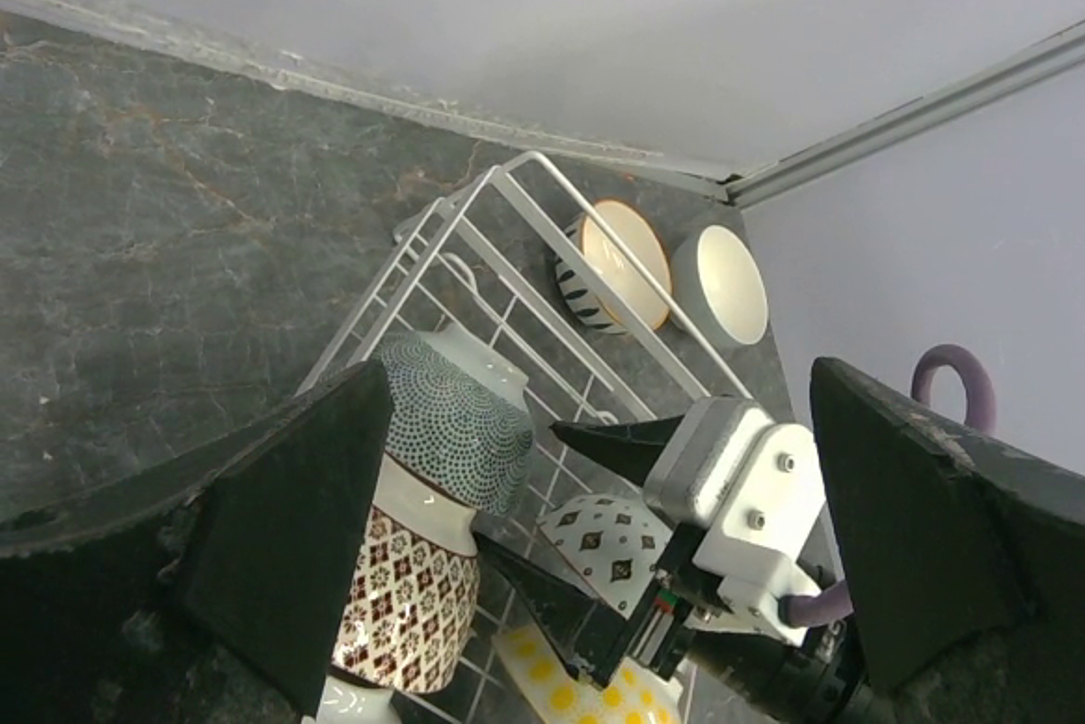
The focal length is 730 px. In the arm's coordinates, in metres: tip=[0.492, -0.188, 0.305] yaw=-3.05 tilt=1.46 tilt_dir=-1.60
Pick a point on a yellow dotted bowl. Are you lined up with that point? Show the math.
Yellow dotted bowl: pixel (639, 697)
Spot straight below the gripper: (124, 549)
Error right in the image ~ 0.198 m
Error up in the image ~ -0.058 m
Image right, in the arm's axes = (cos(yaw), sin(yaw)) = (cos(-3.05), sin(-3.05)) = (-0.996, -0.091)
Image up, in the arm's axes = (-sin(yaw), cos(yaw)) = (0.091, -0.996)
Move = error right * image right + error up * image up = 0.198 * (-0.996, -0.091) + (-0.058) * (0.091, -0.996) = (-0.202, 0.040) m
Goal = tip + move = (0.492, -0.188) + (-0.202, 0.040) = (0.290, -0.148) m
Distance to move = sqrt((-0.202)**2 + 0.040**2) = 0.206 m
Lined up (within 0.02 m)? 0.206 >= 0.02, so no
